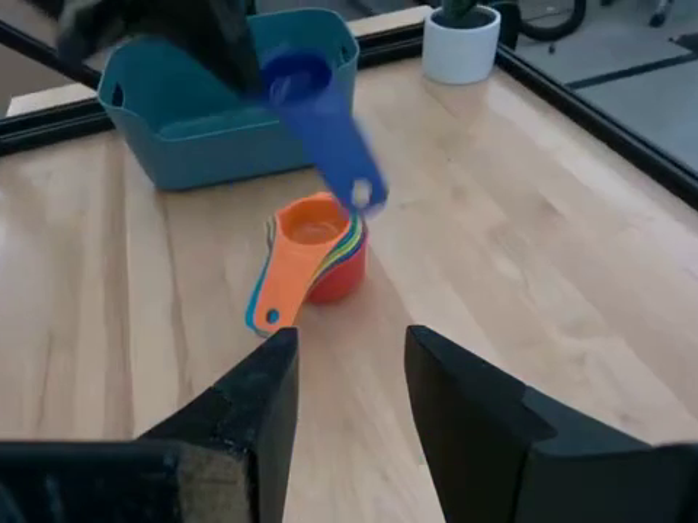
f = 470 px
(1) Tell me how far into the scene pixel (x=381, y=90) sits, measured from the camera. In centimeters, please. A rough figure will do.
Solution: ~66 centimeters
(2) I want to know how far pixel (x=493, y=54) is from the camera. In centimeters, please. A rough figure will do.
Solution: ~64 centimeters
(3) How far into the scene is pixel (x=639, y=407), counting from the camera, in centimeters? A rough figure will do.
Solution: ~34 centimeters
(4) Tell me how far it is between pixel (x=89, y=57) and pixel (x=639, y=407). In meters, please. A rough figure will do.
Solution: ~0.43 meters
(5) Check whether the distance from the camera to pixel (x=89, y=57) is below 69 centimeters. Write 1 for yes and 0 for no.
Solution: 1
